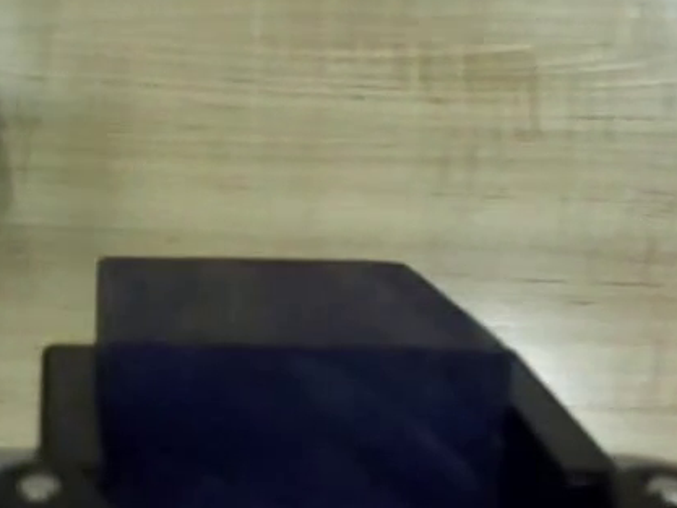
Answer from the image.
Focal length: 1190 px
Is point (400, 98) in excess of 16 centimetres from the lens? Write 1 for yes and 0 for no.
1
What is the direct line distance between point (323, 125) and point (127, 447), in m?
Approximately 0.203 metres.
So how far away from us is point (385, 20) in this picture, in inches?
Looks like 13.2 inches.
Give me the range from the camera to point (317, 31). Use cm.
About 33.1 centimetres.
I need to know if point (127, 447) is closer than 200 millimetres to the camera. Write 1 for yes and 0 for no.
1
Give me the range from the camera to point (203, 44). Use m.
I'd estimate 0.326 metres.
